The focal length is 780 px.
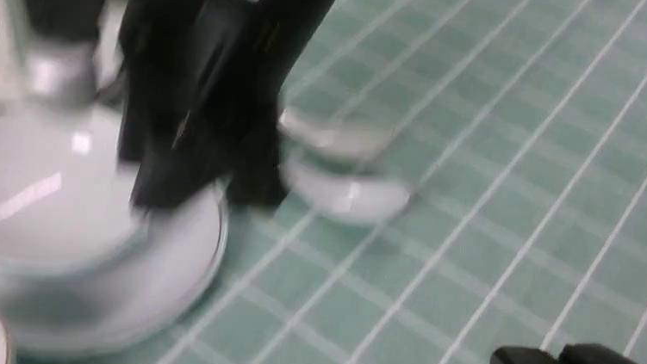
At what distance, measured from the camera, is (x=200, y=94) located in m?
0.290

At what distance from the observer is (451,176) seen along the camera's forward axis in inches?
21.35

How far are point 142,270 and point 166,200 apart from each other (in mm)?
109

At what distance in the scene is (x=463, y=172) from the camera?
0.547 m

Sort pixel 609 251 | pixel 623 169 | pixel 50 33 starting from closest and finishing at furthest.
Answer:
pixel 50 33, pixel 609 251, pixel 623 169

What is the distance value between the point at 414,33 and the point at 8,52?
319 millimetres

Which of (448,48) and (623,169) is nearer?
(623,169)

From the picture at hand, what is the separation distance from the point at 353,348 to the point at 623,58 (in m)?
0.375

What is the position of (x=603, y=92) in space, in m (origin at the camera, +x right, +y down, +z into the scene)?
(0.215, -0.069, 0.632)

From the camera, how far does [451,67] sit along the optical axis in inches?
24.67

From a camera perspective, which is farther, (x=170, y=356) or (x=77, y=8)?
(x=170, y=356)

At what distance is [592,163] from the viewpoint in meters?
0.574

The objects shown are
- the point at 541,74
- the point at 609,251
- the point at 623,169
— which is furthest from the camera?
the point at 541,74

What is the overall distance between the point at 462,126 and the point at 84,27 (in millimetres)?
379

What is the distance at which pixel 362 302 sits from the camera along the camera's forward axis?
459 mm

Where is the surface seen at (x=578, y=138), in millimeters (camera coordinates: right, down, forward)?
(184, -32, 591)

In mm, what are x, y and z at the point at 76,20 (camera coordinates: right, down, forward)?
(-78, -51, 243)

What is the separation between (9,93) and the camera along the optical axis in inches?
20.65

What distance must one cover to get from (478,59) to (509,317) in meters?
0.243

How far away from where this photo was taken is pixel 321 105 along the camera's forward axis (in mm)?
572

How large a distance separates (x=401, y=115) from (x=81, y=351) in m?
0.294

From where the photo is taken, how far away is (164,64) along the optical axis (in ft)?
0.974

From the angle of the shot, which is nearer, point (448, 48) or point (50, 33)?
point (50, 33)
